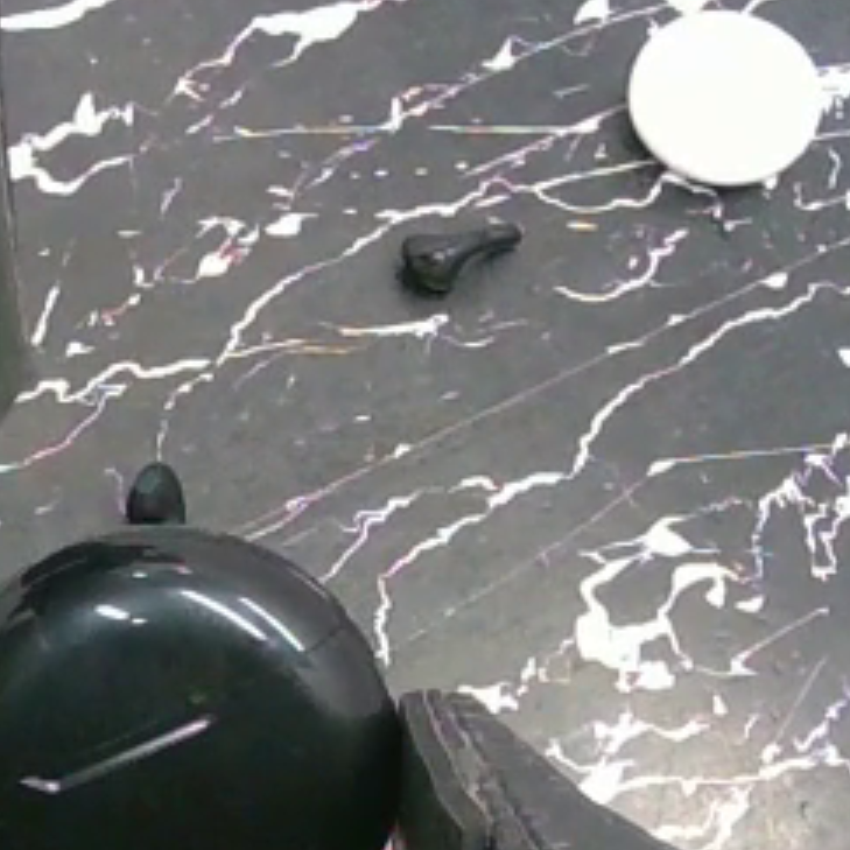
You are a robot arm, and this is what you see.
To grasp the white puck, the gripper must open about 5 cm.
Seen from the camera, the white puck lies at a depth of 36 cm.
